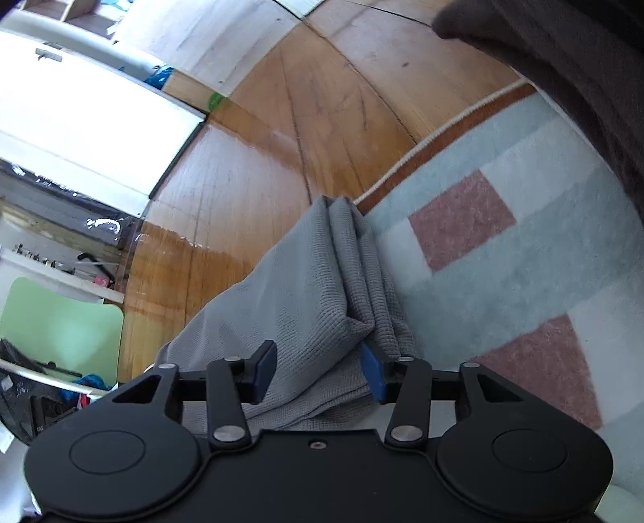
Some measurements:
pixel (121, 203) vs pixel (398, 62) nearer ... pixel (398, 62)
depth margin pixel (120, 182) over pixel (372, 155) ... 112.5 centimeters
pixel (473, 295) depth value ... 17.0 centimeters
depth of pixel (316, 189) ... 33.3 centimeters
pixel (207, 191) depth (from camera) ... 65.6 centimeters
